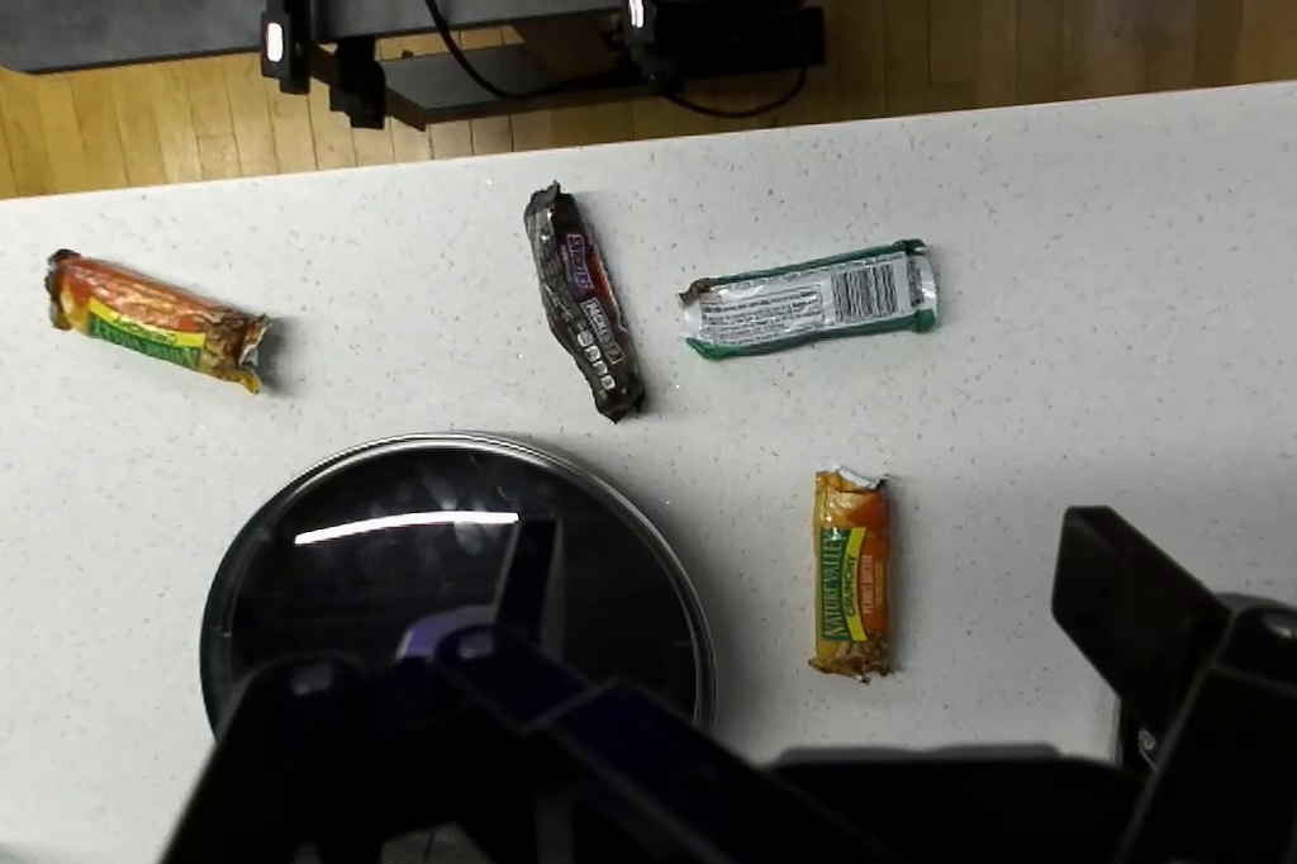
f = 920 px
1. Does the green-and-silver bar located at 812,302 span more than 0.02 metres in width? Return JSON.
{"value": true}
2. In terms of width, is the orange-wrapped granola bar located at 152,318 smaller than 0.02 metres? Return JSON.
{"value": false}
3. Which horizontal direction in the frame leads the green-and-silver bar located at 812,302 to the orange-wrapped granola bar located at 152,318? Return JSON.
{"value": "left"}
